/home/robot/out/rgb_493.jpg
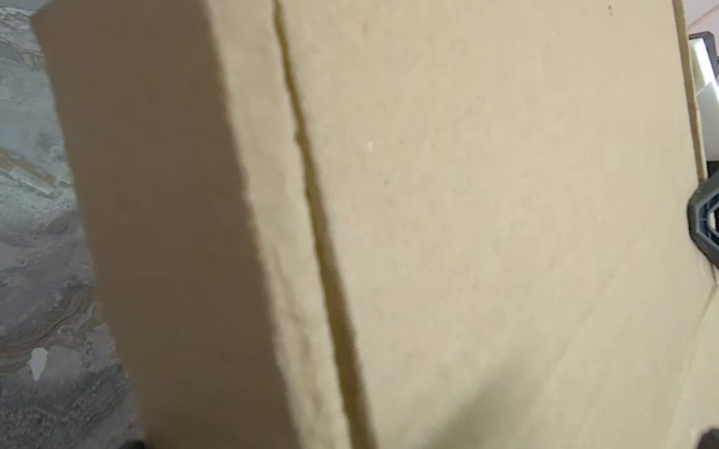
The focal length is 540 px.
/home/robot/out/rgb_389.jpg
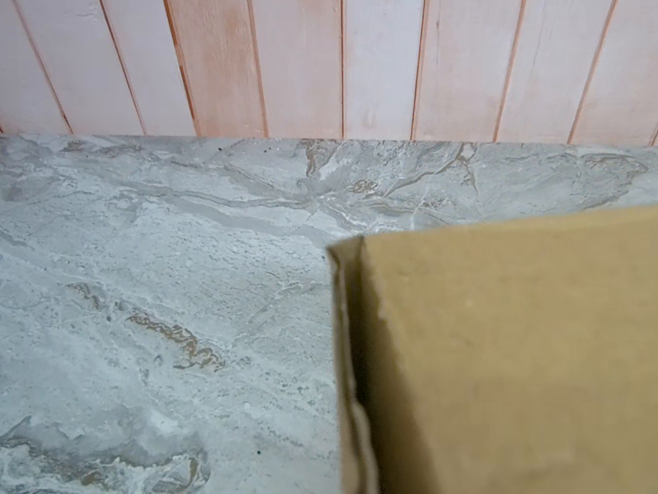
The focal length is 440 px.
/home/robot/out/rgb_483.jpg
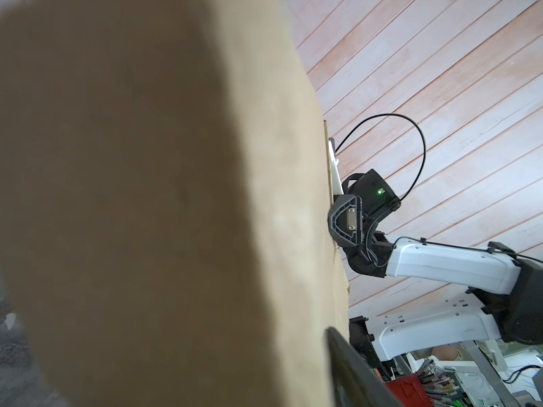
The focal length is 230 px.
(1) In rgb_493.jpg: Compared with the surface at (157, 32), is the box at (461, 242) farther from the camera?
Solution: Yes
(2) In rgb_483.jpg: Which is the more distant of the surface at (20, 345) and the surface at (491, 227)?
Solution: The surface at (491, 227)
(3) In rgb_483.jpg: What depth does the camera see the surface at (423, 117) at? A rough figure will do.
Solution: 71 cm
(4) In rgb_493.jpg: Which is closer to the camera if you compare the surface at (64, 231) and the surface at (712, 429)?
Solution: The surface at (712, 429)
